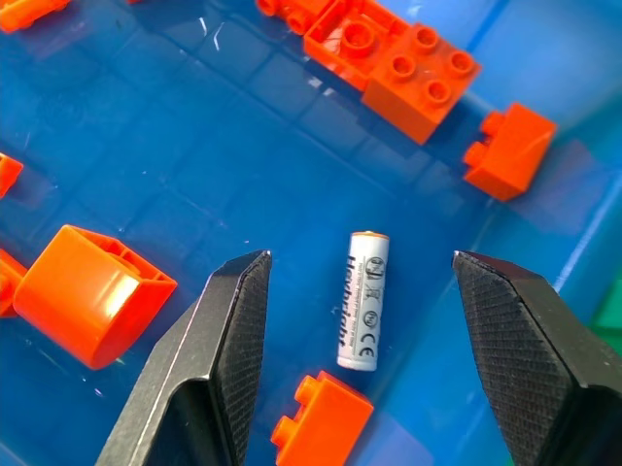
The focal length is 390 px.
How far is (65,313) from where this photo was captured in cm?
12.0

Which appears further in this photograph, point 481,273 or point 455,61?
point 455,61

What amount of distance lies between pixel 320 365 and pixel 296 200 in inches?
2.61

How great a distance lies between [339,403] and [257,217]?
7.7cm

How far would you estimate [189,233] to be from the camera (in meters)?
0.15

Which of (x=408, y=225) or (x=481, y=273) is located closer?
(x=481, y=273)

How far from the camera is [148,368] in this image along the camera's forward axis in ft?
0.21

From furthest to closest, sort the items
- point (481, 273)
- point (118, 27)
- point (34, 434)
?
1. point (118, 27)
2. point (34, 434)
3. point (481, 273)

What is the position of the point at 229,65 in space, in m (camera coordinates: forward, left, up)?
(0.170, 0.034, 0.074)

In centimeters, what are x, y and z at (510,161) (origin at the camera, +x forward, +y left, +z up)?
(14.8, -8.0, 2.8)

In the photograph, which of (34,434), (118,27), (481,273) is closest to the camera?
(481,273)

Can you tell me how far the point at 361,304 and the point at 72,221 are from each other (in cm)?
11.9

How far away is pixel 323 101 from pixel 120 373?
0.14 meters

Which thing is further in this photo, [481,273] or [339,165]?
[339,165]

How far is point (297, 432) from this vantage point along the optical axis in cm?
12.5

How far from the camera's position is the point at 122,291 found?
12.2cm

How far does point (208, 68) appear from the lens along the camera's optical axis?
0.17 metres

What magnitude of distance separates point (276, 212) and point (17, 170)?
106mm

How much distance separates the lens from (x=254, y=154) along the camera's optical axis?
16.3cm

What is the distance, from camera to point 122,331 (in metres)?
0.13

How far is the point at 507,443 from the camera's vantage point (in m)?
0.07

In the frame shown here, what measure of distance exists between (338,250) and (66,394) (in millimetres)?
115

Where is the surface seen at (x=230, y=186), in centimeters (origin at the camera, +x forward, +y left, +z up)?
(16.0, 3.1, 1.9)
